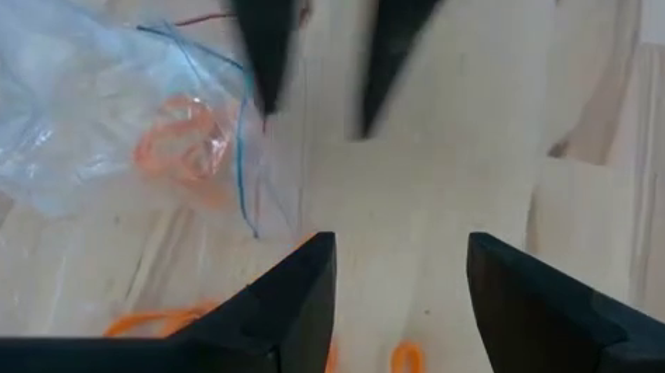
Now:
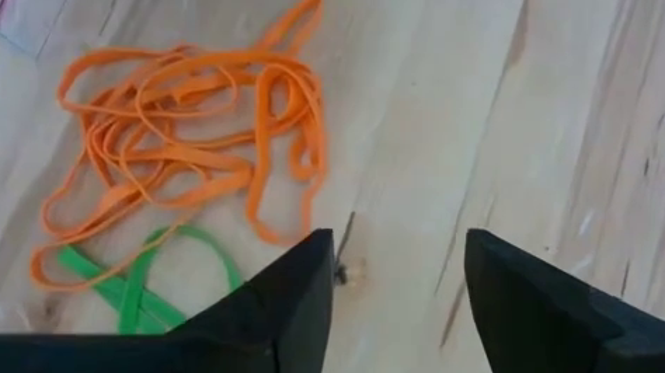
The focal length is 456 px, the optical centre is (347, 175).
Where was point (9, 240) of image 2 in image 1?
out of view
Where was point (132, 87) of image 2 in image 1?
hidden
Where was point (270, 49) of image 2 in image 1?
hidden
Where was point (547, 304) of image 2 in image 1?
on the gripper
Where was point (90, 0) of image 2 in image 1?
[117, 264]
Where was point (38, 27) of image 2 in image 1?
[73, 296]
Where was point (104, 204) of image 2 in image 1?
out of view
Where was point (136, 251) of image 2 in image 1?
out of view
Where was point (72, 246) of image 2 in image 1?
out of view
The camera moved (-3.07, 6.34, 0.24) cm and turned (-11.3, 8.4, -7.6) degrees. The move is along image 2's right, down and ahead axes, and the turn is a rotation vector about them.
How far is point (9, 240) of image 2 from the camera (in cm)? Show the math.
Same point in image 1: out of view, so can't triangulate
Depth ≈ 18.3 cm
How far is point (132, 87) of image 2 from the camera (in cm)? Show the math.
Same point in image 1: hidden, so can't triangulate
Depth ≈ 19.2 cm
